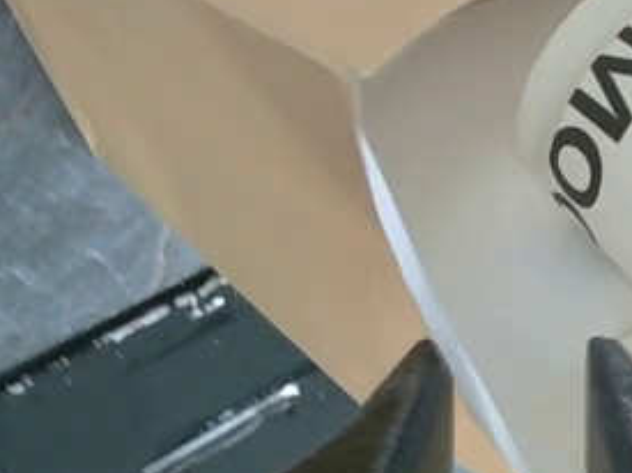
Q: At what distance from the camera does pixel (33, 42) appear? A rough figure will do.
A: 35 centimetres
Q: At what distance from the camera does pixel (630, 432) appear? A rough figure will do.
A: 10 centimetres
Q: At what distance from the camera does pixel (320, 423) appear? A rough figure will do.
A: 46 centimetres
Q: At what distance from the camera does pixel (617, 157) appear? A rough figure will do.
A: 21 centimetres
